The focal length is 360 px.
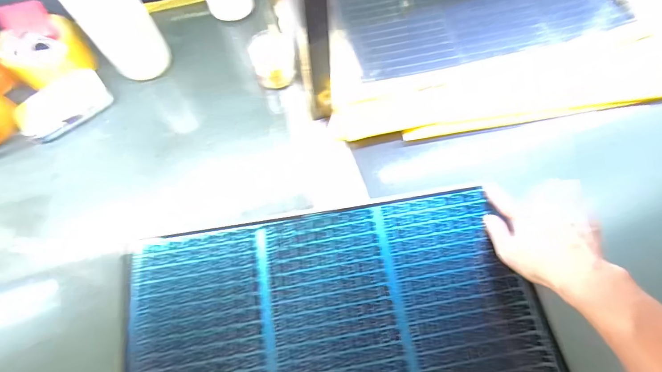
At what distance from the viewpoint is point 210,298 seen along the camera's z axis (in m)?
0.391

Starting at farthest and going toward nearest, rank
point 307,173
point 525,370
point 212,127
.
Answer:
point 212,127, point 307,173, point 525,370

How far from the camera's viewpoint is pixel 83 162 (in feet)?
1.553

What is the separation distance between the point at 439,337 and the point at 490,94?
1.101 feet

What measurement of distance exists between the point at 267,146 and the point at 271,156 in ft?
0.056

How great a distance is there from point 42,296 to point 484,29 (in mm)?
746

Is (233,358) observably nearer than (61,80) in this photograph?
Yes

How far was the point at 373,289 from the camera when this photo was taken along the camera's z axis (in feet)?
1.287

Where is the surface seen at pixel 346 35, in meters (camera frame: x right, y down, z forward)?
(0.023, -0.226, 0.534)

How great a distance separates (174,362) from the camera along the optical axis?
0.363 meters

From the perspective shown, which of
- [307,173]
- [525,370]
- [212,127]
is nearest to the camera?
[525,370]

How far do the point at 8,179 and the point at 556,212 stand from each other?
65.0cm

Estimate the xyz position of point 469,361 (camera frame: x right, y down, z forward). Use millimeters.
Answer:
(141, 178, 361)

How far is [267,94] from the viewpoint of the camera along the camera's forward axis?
0.520 meters

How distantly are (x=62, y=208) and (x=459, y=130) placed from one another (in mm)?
542

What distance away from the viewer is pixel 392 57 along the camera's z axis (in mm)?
532

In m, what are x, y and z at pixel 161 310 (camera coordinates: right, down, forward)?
(-0.183, 0.135, 0.384)

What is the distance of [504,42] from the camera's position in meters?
0.533

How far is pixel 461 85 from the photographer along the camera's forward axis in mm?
489

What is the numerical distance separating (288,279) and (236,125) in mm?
239

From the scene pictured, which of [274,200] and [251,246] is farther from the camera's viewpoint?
[274,200]

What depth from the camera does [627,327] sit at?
25.9 cm

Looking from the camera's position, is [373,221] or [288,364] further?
[373,221]
